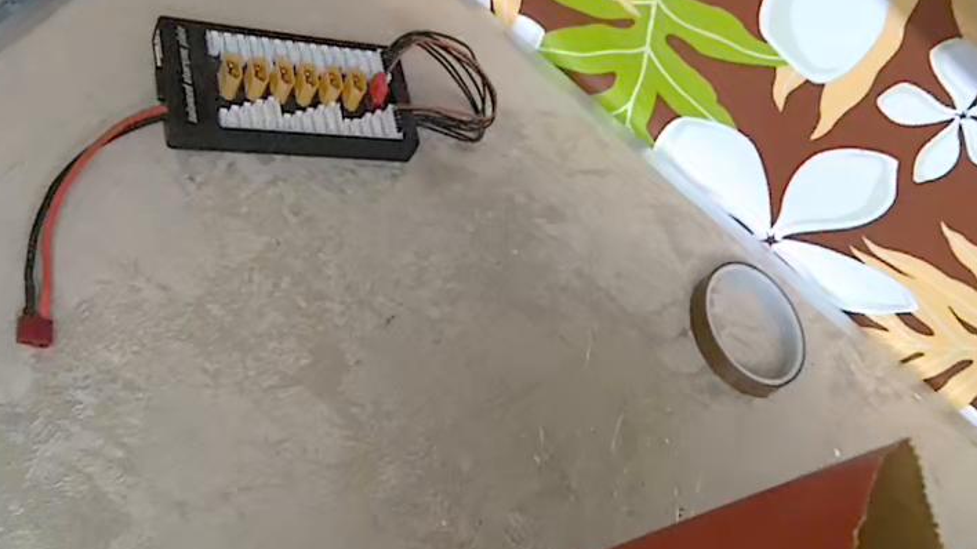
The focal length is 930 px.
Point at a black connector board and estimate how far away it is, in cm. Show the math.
Location: (258, 88)
Opposite edges: (157, 81), (407, 97)
Span in pixels = √((407 − 157)² + (97 − 81)²) = 251 px
Physical span ≈ 13.6 cm
Distance = focal length × physical span ÷ span in pixels = 930 × 13.6 ÷ 251 = 50.4 cm
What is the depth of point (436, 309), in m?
0.520
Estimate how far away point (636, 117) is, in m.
0.693
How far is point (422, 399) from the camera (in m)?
0.494
